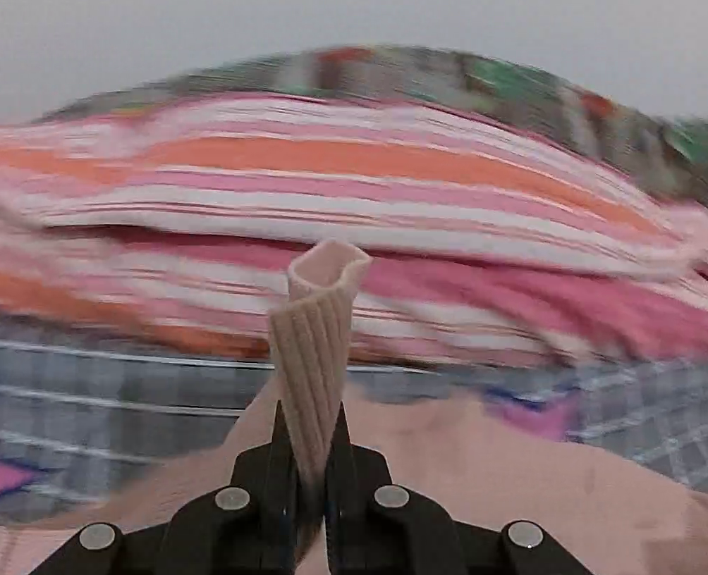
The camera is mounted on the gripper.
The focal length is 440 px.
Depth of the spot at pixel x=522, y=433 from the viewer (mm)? roughly 302 mm
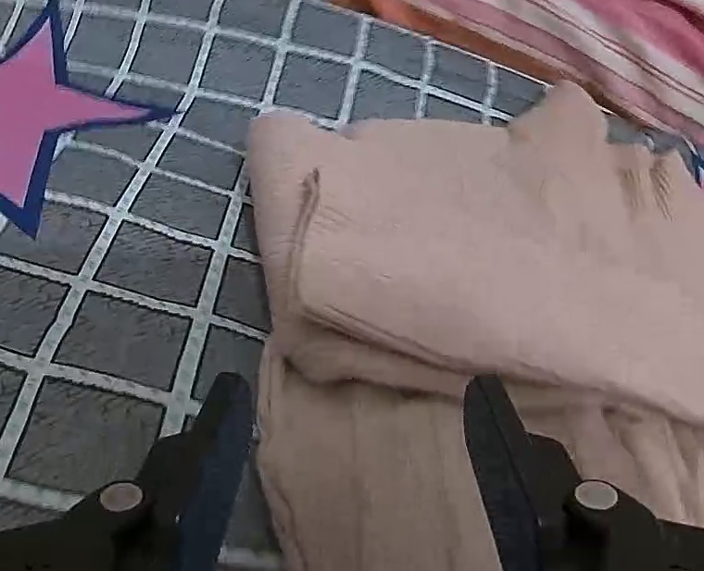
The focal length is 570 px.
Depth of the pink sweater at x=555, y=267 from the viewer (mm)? roughly 206 mm
